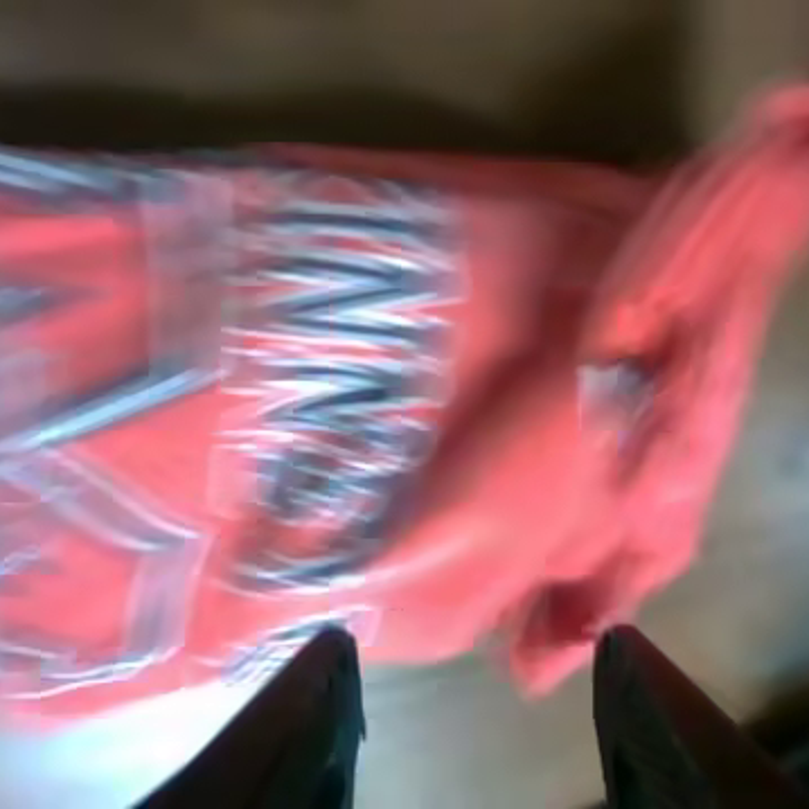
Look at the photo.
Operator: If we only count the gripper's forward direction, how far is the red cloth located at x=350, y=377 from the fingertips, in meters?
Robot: Approx. 0.097 m.
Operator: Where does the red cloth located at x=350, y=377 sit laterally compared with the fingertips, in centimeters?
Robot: 3.2 cm left.
